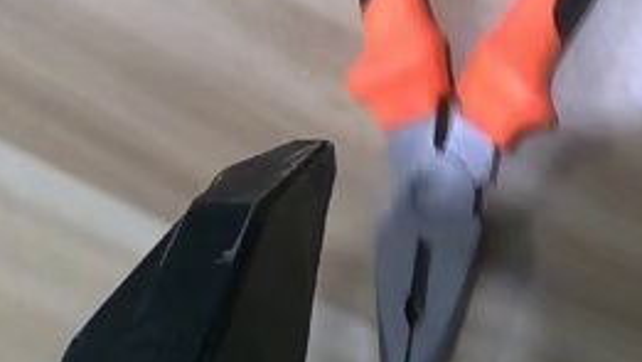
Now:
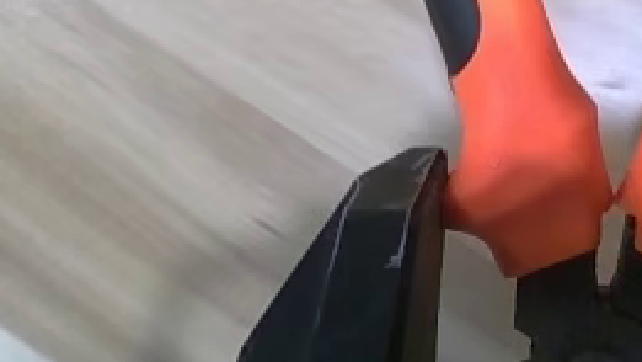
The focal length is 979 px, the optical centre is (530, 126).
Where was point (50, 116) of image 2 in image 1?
[157, 44]
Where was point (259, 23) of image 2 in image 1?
out of view
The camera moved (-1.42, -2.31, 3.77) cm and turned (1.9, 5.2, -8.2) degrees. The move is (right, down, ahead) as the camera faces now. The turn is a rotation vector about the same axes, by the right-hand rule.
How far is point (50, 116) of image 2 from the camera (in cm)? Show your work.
Match in image 1: (157, 44)
Lens distortion: small
Without the rotation = (157, 44) rotated by (-1.9, -5.2, 8.2) degrees = (67, 13)
Disparity in y = 13 − 116 = -103 px
Pixels from centre = 13 − 126 = -113 px
Depth = (focal length × move down − pixels from centre × move ahead) ÷ disparity = (979 × (-2.31) − (-113) × 3.77) ÷ (-103) = (-2261.49 − (-426.01)) ÷ (-103) = -1835.48 ÷ (-103) = 17.8 cm
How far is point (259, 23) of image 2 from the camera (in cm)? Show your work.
Match in image 1: out of view, so can't triangulate
Estimated depth ≈ 17.9 cm
